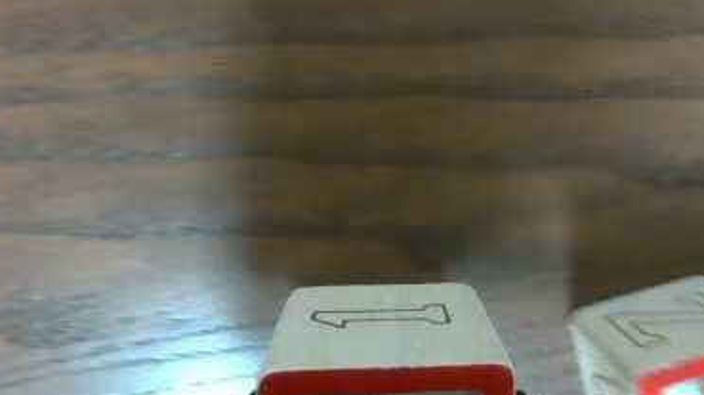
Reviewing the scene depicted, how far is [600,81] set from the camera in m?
0.116

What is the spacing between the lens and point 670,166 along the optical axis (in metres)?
0.118

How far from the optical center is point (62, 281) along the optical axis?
0.122m

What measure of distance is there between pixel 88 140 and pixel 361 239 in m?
0.054

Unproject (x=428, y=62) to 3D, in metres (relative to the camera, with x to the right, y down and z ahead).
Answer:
(0.014, -0.025, 0.115)

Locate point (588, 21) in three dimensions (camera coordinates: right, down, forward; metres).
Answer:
(0.044, -0.033, 0.114)

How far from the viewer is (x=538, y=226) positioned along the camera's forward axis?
120mm

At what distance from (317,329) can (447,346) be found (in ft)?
0.055

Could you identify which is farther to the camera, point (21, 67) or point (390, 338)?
point (21, 67)

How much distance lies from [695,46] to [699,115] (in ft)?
0.043

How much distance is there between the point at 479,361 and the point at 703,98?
0.080 meters

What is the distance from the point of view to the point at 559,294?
4.79 inches

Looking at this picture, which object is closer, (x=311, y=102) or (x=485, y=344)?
(x=485, y=344)

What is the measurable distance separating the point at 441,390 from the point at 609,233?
67mm

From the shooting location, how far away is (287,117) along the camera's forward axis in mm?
117

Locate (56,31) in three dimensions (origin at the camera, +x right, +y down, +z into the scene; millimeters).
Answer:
(-53, -30, 115)

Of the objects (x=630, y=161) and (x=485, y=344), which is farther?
(x=630, y=161)

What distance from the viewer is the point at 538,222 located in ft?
0.393

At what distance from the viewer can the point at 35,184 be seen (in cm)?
11.9

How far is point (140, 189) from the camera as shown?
0.119 m

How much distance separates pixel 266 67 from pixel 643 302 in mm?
84
